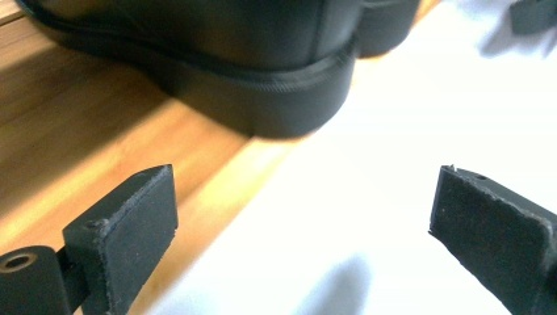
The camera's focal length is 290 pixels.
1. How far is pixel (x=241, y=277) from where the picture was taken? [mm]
The picture puts pixel (x=241, y=277) at a depth of 119 millimetres.
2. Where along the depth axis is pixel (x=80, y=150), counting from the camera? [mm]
In this image, the depth of pixel (x=80, y=150) is roughly 147 millimetres.
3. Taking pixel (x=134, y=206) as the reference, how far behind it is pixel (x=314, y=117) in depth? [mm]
From the camera, pixel (x=314, y=117) is more distant than pixel (x=134, y=206) by 77 millimetres.
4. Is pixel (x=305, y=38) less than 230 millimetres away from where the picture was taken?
yep
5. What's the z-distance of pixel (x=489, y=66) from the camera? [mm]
Pixel (x=489, y=66) lies at roughly 196 millimetres from the camera.
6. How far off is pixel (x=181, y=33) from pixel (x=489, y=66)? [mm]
As the crow flies, pixel (x=489, y=66) to pixel (x=181, y=33) is 201 millimetres.
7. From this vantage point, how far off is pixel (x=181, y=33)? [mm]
The distance from the camera to pixel (x=181, y=33) is 128 millimetres.
